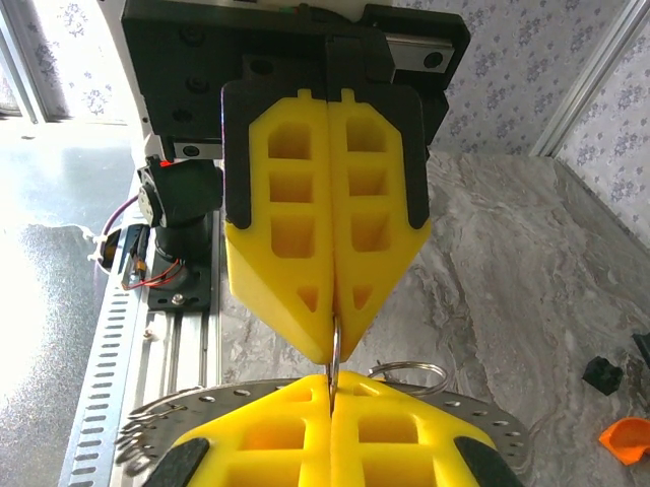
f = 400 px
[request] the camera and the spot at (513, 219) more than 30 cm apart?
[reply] Yep
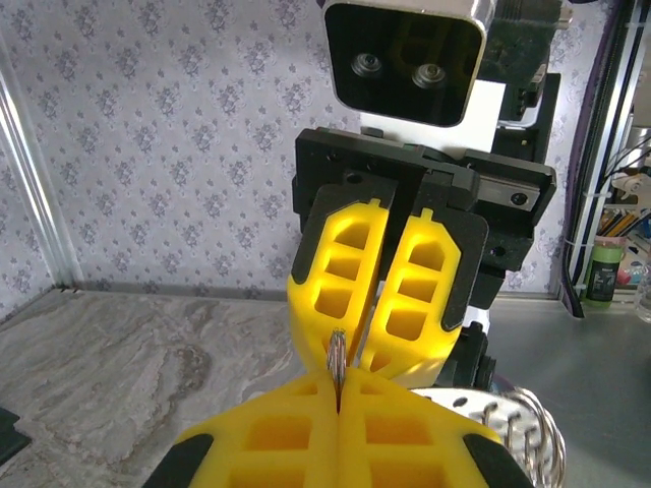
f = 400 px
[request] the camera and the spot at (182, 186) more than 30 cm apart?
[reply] Yep
